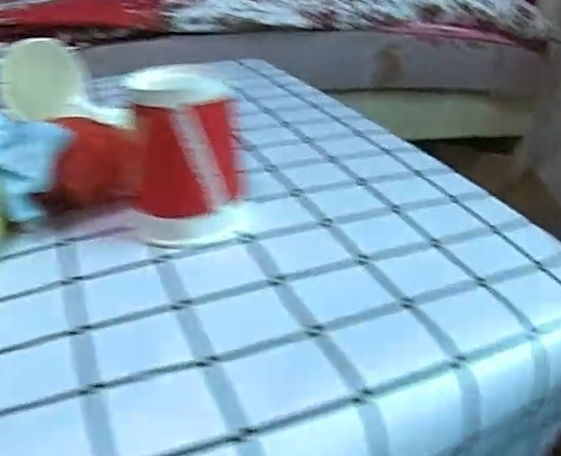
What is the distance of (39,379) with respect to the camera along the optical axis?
17.8 cm

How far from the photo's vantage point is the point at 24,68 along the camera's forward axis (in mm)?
318

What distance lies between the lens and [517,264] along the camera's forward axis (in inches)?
10.02

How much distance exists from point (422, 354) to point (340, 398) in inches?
1.65

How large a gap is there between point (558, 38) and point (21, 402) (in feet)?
3.678

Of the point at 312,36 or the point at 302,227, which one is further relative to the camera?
the point at 312,36

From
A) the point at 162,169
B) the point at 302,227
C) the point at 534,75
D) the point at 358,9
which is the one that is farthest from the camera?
the point at 534,75

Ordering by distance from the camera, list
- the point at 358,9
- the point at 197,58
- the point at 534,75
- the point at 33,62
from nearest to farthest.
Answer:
the point at 33,62 < the point at 197,58 < the point at 358,9 < the point at 534,75

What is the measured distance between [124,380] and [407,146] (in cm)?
28.9

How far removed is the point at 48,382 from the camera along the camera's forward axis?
0.579 ft

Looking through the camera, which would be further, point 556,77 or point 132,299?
point 556,77

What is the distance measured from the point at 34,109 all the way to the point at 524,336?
0.324m

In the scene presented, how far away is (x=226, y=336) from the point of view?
0.203 metres

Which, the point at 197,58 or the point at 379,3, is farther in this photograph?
the point at 379,3

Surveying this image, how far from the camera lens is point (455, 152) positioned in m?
1.059

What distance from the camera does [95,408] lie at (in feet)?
0.548

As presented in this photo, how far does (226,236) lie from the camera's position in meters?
0.270

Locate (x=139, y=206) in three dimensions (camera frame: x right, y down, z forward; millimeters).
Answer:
(-73, -13, 262)

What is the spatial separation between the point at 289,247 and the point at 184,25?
49.1cm

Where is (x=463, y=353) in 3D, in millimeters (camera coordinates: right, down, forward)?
(75, 49, 197)

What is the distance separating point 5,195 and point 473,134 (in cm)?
93.6

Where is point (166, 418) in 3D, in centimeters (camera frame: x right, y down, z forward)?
(-3.9, 6.4, 16.5)

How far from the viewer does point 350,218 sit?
0.949ft
